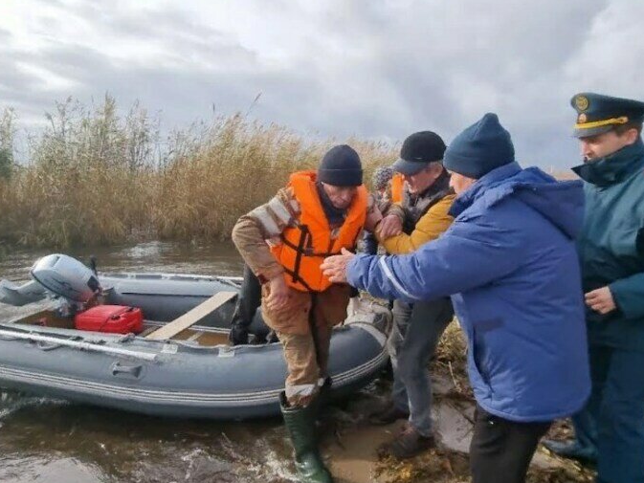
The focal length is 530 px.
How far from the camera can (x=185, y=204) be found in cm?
865

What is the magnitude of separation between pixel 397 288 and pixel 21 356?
3052mm

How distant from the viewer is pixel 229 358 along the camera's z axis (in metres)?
3.40

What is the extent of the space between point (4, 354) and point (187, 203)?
513 centimetres

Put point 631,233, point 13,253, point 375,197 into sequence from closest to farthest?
1. point 631,233
2. point 375,197
3. point 13,253

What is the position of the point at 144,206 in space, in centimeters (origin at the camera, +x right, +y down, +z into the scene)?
(-286, -57, 867)

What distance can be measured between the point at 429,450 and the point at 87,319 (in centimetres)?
284

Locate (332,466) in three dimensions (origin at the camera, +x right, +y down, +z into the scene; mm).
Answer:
(59, 1229, 2904)

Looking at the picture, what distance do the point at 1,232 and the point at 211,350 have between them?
19.2 ft

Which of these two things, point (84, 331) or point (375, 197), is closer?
point (375, 197)

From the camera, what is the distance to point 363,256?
193 centimetres

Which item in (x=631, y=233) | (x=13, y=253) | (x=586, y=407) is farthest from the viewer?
(x=13, y=253)

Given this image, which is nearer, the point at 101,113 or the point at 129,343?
the point at 129,343

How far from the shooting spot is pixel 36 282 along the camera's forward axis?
4.30 meters

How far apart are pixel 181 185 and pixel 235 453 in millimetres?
6202

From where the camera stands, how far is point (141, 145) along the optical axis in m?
8.68

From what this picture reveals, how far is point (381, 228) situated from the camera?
2680mm

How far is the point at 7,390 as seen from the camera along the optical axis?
3959 millimetres

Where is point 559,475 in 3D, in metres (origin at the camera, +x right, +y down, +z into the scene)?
(1.21, 1.19, 2.67)

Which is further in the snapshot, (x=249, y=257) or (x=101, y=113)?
(x=101, y=113)

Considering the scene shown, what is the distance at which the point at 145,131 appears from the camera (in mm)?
8612

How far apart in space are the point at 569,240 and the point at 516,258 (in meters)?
0.25

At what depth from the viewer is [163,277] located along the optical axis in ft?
16.5
